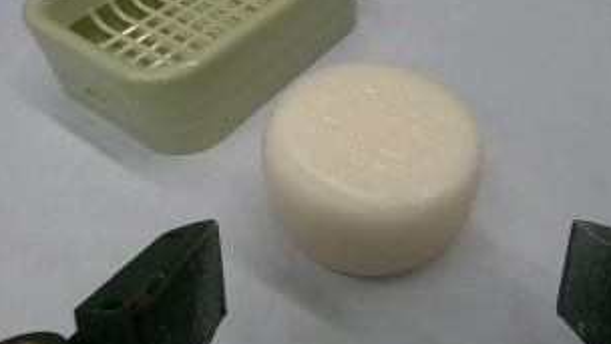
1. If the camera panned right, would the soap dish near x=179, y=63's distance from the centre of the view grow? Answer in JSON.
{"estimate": "yes"}
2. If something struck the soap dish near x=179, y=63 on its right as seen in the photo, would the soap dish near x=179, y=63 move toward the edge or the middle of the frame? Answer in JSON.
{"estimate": "the edge"}
